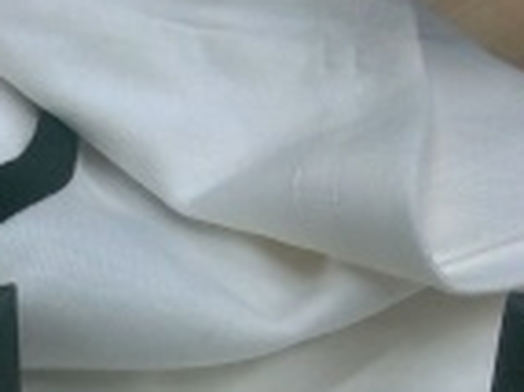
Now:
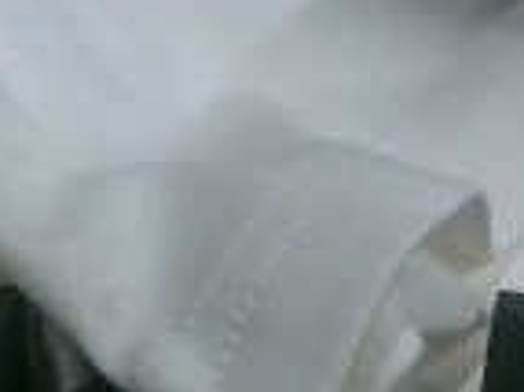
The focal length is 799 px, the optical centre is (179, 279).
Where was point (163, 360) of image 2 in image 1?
moved
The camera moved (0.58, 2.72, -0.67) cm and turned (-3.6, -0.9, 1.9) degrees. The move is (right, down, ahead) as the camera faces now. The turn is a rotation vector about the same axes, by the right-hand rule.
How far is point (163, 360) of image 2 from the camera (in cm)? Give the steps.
Same point in image 1: it moved, so can't triangulate
Depth ≈ 7.0 cm
